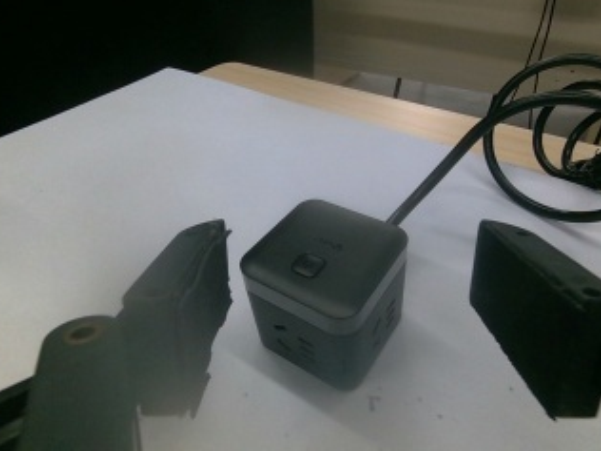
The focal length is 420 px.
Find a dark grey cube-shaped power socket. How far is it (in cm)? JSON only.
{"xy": [324, 267], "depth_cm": 17.4}
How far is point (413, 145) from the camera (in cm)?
34.9
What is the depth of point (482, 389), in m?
0.187
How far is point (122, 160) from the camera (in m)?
0.372
